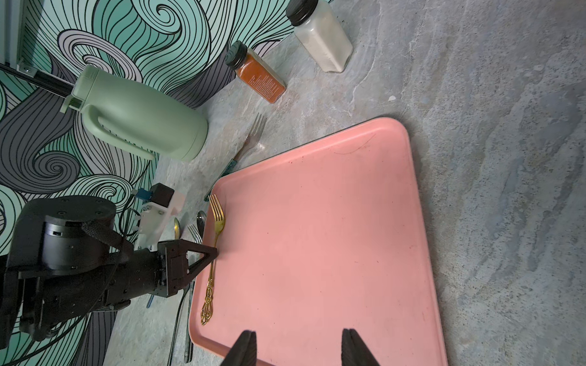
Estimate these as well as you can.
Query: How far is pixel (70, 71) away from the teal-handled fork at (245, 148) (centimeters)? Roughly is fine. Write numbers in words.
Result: Sixty-seven centimetres
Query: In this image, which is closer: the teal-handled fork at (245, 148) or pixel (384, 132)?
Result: Pixel (384, 132)
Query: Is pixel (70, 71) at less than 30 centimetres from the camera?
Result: Nope
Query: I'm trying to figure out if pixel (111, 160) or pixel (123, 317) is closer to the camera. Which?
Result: Pixel (123, 317)
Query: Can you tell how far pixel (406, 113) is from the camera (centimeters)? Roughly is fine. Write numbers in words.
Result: Twenty-three centimetres
